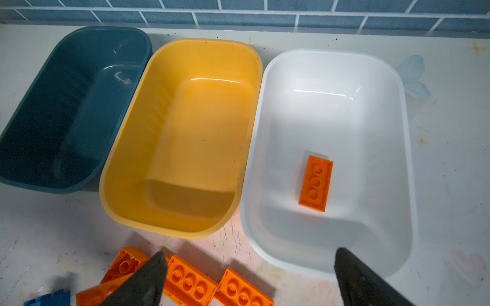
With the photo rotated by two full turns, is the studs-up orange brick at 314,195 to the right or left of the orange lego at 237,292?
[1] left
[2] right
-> 2
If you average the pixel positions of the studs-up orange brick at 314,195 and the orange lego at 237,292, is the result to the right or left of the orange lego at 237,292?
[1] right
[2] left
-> 1
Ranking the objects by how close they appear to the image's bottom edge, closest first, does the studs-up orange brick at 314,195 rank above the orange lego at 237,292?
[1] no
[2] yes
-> 1
